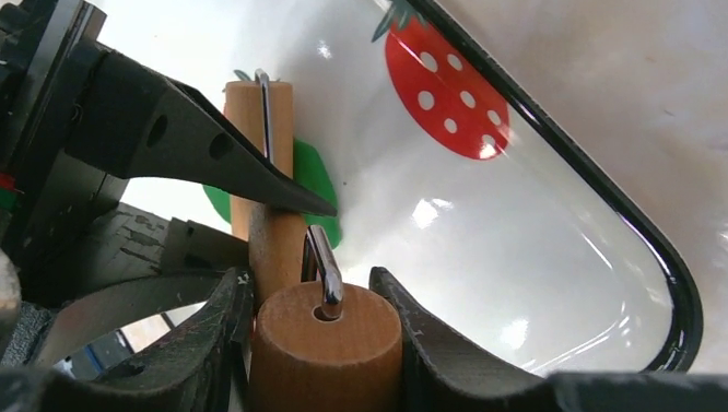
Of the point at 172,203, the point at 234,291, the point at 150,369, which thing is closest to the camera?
the point at 150,369

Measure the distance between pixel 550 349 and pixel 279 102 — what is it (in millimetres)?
153

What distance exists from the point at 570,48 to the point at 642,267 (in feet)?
0.265

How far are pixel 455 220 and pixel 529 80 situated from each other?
0.063 meters

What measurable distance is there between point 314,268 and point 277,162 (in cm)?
8.3

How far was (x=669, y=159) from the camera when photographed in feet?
0.525

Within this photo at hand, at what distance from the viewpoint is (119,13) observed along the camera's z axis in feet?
0.939

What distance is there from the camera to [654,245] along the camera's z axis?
169 mm

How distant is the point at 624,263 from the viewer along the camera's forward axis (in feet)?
0.573

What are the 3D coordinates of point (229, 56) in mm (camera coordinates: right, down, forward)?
(-72, -79, 247)

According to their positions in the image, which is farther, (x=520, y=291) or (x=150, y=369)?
(x=520, y=291)

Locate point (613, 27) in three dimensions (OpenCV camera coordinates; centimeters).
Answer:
(8.1, -5.8, 15.9)

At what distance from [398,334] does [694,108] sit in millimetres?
129

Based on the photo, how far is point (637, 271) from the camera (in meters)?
0.173

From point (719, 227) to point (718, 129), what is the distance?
3.2 cm

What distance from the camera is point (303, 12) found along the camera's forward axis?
217mm

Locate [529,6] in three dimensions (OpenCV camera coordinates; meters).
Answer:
(0.058, -0.070, 0.169)

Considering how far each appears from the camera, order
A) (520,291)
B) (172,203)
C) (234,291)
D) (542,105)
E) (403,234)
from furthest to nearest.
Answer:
1. (172,203)
2. (403,234)
3. (520,291)
4. (542,105)
5. (234,291)

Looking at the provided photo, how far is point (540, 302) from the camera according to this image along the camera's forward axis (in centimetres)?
19.4

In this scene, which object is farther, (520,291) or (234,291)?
(520,291)

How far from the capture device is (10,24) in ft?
0.299

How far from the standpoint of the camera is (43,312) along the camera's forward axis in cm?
10.4

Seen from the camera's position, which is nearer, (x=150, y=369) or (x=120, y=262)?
(x=150, y=369)
